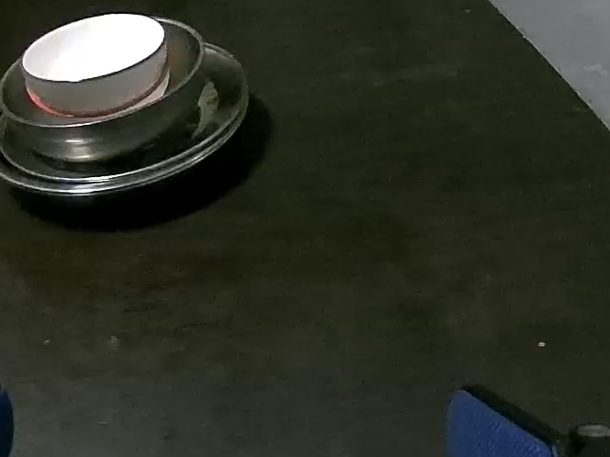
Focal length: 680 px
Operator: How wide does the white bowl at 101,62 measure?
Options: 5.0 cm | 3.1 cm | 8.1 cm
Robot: 8.1 cm
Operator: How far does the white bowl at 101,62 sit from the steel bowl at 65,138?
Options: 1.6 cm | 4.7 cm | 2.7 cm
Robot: 4.7 cm
